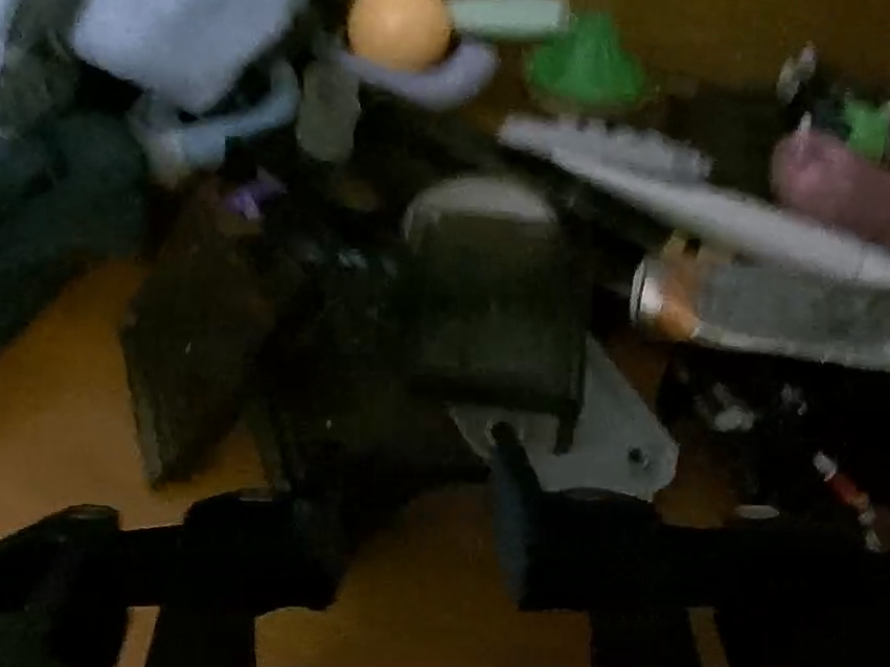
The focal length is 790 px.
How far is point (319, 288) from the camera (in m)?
0.21
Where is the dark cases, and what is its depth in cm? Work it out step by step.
Location: (494, 313)
Endpoints: (408, 318), (584, 335)
Size in the image = √((584 - 408)² + (335 - 318)²) = 177 px
True size ≈ 4.5 cm
Depth = focal length × true size / size in the image = 790 × 4.5 / 177 = 20.1 cm
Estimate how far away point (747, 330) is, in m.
0.20
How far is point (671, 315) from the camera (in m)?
0.20
